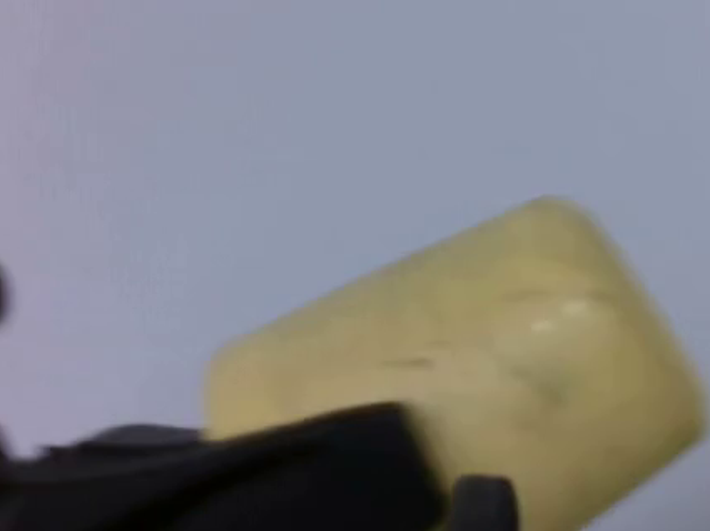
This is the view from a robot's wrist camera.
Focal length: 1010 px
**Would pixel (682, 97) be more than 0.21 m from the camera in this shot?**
Yes

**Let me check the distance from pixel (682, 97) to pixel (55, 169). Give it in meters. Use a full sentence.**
In the real scene, pixel (682, 97) and pixel (55, 169) are separated by 0.308 m, point to point.

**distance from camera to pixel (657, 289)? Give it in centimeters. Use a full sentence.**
The distance from the camera to pixel (657, 289) is 51.1 cm.

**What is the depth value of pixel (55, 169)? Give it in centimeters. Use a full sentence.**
The camera sees pixel (55, 169) at a depth of 51.7 cm.

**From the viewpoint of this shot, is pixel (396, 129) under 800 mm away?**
Yes

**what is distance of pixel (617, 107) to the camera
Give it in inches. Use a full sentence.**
Measured from the camera, pixel (617, 107) is 18.7 in away.

